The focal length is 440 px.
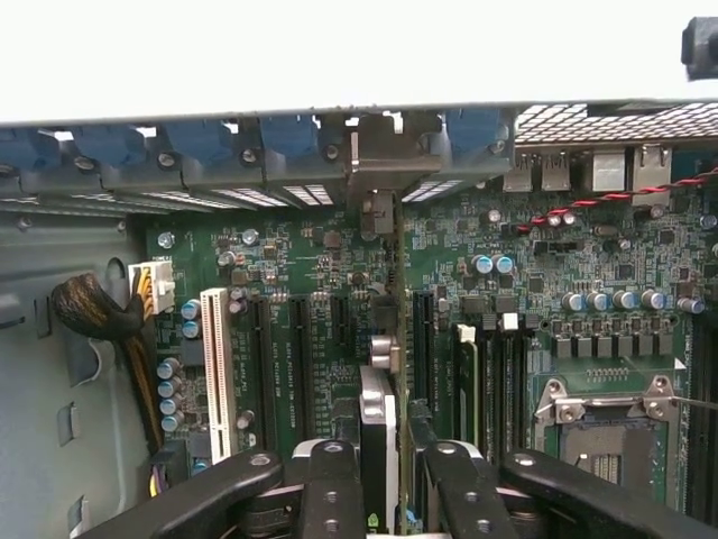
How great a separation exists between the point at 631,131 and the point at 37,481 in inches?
9.75

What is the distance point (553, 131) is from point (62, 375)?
205mm

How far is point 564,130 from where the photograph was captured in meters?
0.16

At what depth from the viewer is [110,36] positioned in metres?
0.07

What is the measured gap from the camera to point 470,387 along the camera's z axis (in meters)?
0.20

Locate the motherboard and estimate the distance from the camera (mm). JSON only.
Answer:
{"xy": [537, 258], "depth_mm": 220}

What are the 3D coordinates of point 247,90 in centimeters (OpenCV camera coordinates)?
(-1.7, -2.8, 6.7)

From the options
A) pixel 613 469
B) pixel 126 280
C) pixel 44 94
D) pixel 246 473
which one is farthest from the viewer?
pixel 613 469

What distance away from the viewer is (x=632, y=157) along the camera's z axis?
0.19 m

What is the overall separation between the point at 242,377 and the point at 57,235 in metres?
0.10

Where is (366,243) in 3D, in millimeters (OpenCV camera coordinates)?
(4, -16, 219)

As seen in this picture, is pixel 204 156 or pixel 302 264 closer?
pixel 204 156

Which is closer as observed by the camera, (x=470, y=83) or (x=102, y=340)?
(x=470, y=83)

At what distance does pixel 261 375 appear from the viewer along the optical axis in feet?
0.73

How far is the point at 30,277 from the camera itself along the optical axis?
149 mm

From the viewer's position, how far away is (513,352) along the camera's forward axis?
220mm

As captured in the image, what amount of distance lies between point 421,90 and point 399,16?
0.44 inches

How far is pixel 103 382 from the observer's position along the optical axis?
0.19 m

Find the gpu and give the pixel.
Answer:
(388, 336)
